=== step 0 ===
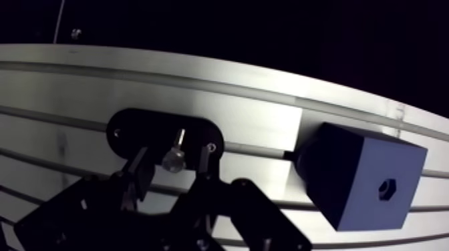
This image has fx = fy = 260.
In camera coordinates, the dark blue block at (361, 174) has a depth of 16 centimetres.
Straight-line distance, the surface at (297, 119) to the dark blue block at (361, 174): 8 centimetres.
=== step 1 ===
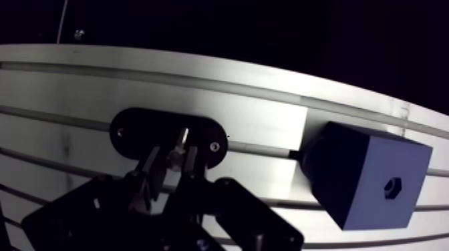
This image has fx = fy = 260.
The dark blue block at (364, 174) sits 16 centimetres from the camera.
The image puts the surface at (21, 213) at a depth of 24 centimetres.
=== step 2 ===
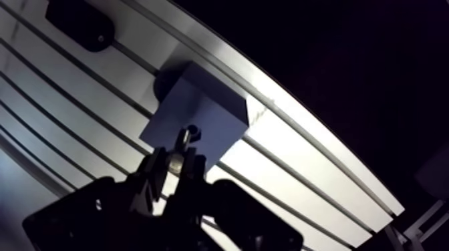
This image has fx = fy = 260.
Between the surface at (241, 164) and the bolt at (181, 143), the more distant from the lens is the surface at (241, 164).
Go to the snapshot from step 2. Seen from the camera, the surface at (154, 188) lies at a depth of 14 centimetres.
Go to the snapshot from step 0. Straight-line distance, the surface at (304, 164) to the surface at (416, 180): 11 centimetres.
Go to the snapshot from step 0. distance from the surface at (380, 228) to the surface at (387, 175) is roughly 5 centimetres
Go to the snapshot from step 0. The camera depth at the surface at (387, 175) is 16 centimetres.
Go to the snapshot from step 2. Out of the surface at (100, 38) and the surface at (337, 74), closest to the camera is the surface at (100, 38).
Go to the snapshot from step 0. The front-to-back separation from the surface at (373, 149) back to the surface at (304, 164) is 6 centimetres.
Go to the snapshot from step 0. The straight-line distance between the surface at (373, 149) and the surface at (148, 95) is 19 centimetres.
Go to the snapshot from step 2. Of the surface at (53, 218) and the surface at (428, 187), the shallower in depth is the surface at (53, 218).
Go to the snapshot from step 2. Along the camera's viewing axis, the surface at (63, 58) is 27 centimetres out.
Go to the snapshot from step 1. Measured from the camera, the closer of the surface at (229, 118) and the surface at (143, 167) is the surface at (143, 167).
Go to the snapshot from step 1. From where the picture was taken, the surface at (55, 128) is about 22 centimetres away.
